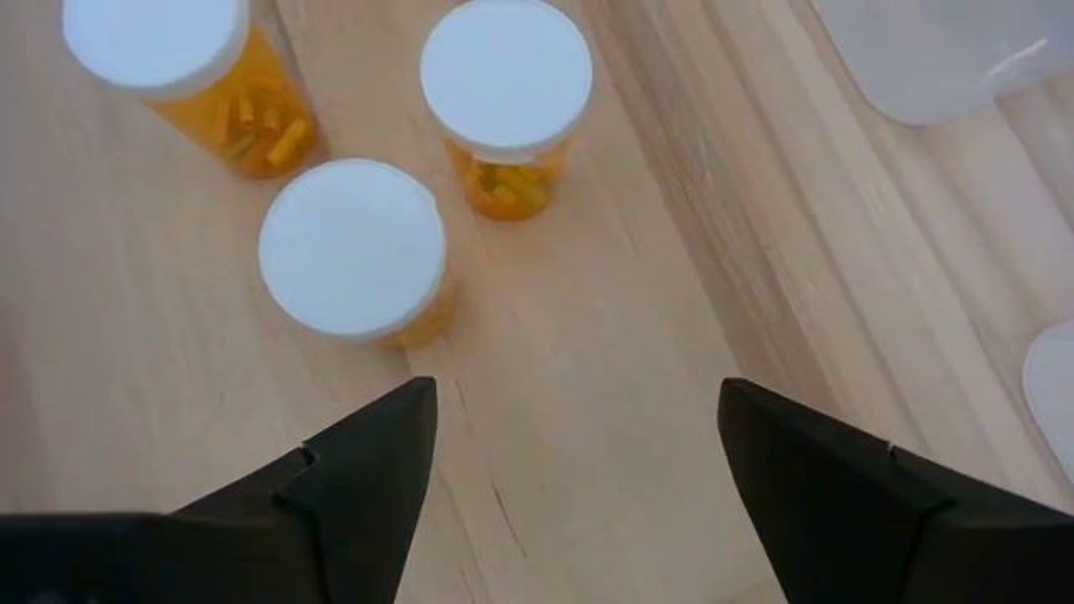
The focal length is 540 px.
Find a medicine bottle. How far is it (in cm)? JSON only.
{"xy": [180, 51], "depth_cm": 14.3}
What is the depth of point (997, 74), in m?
0.220
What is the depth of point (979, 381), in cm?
19.8
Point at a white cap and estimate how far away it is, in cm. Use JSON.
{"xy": [353, 252], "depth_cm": 13.2}
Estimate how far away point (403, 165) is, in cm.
20.7
